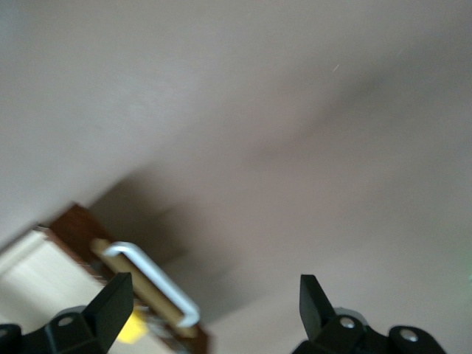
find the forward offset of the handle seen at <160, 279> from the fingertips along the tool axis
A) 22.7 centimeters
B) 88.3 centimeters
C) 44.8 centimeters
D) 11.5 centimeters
A) 22.7 centimeters
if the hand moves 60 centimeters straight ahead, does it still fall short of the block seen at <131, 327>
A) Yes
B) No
B) No
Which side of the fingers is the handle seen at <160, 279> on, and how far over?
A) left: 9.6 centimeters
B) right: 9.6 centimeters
A) left: 9.6 centimeters
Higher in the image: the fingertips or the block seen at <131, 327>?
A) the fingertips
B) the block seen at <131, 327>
A) the fingertips
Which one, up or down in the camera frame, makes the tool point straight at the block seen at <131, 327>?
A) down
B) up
A) down
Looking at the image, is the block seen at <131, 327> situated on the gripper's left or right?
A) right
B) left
B) left
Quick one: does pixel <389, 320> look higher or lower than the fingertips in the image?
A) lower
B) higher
A) lower
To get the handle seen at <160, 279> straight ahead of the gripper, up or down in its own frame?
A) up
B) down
B) down
